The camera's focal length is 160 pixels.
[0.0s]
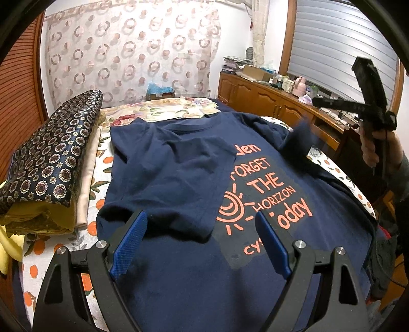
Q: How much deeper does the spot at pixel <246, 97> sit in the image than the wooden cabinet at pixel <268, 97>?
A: Roughly 29.0 centimeters
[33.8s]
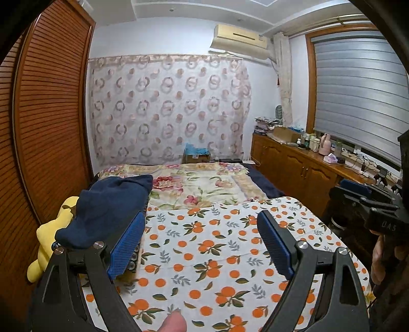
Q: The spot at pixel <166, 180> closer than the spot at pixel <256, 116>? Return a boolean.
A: True
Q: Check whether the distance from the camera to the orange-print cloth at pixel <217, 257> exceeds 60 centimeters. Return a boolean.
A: False
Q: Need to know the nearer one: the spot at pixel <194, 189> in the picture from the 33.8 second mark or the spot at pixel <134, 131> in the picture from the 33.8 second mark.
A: The spot at pixel <194, 189> in the picture from the 33.8 second mark
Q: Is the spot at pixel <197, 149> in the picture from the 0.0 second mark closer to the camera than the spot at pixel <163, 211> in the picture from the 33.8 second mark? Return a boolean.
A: True
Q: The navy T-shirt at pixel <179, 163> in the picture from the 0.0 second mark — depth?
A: Roughly 23.1 centimeters
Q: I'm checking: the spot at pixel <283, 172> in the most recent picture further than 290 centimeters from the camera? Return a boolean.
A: False
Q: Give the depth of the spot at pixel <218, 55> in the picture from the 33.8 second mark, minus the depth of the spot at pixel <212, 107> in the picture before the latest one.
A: 47.1 centimeters
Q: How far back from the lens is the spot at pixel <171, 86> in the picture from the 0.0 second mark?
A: Roughly 180.1 centimeters
